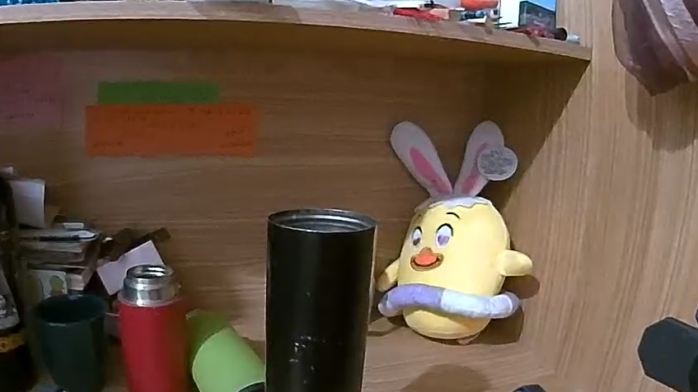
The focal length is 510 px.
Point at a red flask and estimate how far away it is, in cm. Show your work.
Pixel: (152, 314)
Edge pixels: (120, 338), (186, 334)
Span in the image = √((186 − 120)² + (338 − 334)²) = 66 px
Physical span ≈ 5.9 cm
Depth = focal length × physical span ÷ span in the image = 510 × 5.9 ÷ 66 = 45.6 cm
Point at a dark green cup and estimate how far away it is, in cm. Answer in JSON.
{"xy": [61, 352], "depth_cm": 41.6}
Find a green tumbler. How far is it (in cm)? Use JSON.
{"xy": [226, 366], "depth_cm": 41.7}
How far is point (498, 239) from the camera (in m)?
0.560
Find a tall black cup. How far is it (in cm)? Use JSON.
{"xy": [322, 251], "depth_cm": 27.0}
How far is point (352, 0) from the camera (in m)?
0.400
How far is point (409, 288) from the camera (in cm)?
57.1
